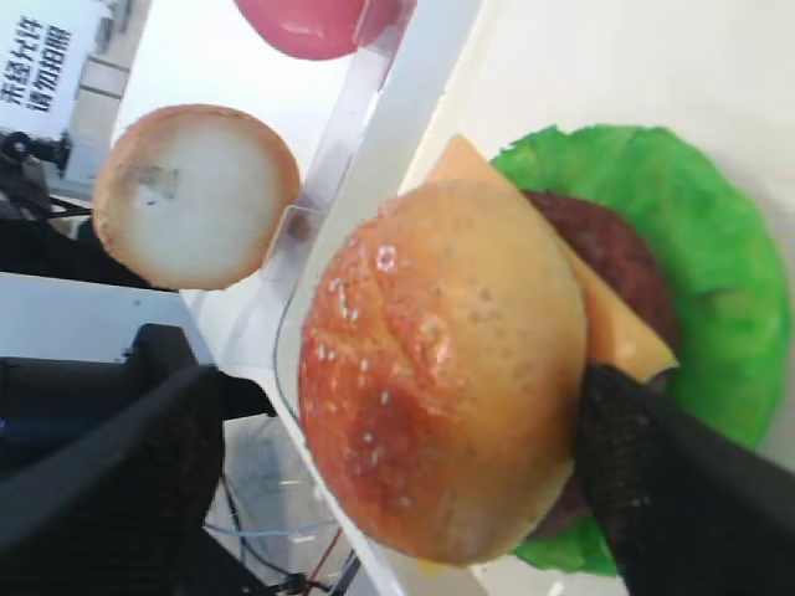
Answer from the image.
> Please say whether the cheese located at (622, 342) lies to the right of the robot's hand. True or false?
True.
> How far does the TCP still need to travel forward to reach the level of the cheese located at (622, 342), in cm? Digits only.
0.8
